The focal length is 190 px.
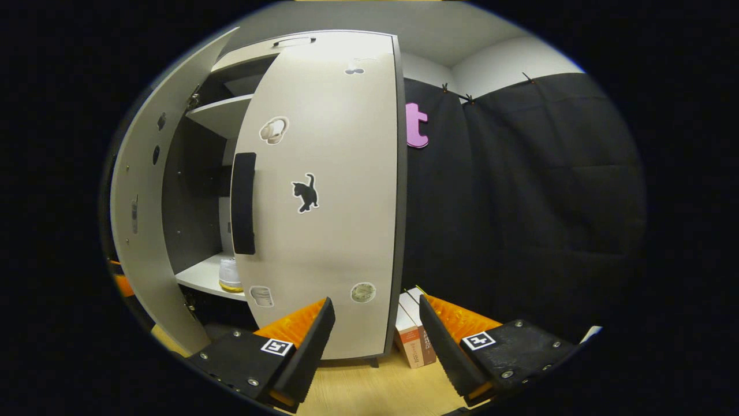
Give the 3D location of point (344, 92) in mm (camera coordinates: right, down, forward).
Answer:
(-45, -242, 255)

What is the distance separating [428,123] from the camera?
2.735ft

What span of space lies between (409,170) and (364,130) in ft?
1.84

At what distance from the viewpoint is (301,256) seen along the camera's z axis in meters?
0.26

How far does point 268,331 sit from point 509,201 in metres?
1.00

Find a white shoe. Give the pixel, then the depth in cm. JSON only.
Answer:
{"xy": [230, 275], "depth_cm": 29.0}

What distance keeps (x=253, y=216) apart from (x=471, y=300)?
110.0 cm

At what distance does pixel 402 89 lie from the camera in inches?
11.26

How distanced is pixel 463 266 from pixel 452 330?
0.94 metres

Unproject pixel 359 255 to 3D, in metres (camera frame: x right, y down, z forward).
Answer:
(-0.018, 0.077, 0.285)

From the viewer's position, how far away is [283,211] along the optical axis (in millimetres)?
242

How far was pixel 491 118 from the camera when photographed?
2.514 ft

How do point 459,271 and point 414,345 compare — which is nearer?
point 414,345

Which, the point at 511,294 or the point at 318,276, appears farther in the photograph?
the point at 511,294

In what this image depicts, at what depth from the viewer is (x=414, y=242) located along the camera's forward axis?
2.636 ft

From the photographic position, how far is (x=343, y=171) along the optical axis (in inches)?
10.49

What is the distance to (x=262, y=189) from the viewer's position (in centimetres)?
22.8

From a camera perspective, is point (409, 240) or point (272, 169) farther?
point (409, 240)

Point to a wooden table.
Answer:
(369, 393)
